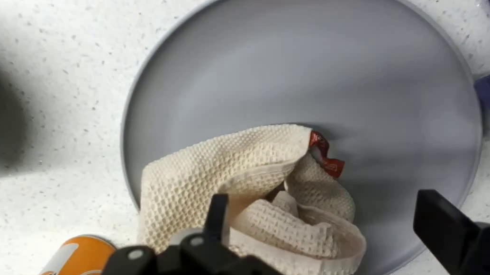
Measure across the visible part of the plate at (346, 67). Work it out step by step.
True size ≈ 25.1 cm
Edges: (144, 64), (475, 170)
Size in the image = sqrt((475 - 144)^2 + (170 - 64)^2) = 348 px
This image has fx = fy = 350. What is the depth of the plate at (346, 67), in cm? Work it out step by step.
Distance from the camera = focal length * true size / size in the image = 350 * 25.1 / 348 = 25.2 cm
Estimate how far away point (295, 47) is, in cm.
23.4
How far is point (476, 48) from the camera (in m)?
0.234
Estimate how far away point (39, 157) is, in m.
0.279
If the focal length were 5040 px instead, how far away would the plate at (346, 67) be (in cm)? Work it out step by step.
Distance from the camera = focal length * true size / size in the image = 5040 * 25.1 / 348 = 363.5 cm
